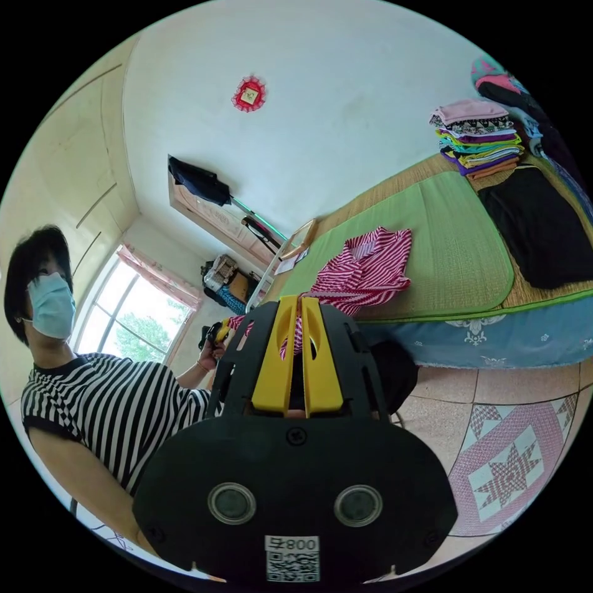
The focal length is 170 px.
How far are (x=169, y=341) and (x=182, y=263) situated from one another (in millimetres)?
1758

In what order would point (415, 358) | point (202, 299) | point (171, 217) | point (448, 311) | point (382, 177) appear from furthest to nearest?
point (202, 299)
point (171, 217)
point (382, 177)
point (415, 358)
point (448, 311)

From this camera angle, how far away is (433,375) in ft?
2.33

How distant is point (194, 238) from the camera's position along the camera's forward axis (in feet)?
9.78

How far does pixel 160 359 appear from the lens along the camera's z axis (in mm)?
3090

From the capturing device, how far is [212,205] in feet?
6.87

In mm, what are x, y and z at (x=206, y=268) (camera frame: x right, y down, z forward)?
(-1699, -530, 3014)

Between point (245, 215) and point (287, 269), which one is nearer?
point (287, 269)

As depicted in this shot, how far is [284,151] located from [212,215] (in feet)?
5.59

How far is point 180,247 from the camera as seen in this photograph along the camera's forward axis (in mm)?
3313

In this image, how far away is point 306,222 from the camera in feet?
5.71

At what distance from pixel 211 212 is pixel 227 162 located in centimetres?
107.3

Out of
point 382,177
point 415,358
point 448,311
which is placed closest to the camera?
point 448,311

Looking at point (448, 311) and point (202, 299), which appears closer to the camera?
point (448, 311)

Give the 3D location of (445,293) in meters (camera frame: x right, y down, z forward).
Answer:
(0.409, -0.010, 0.373)

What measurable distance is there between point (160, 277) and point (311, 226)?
133.07 inches

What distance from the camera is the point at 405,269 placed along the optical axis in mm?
538

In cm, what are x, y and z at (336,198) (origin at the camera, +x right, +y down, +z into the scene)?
(34.6, -84.8, 135.0)

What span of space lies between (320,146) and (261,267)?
2299 mm

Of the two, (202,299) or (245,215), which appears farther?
(202,299)

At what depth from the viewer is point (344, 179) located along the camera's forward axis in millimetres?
1166

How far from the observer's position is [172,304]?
128.84 inches

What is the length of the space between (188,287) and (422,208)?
3958 millimetres
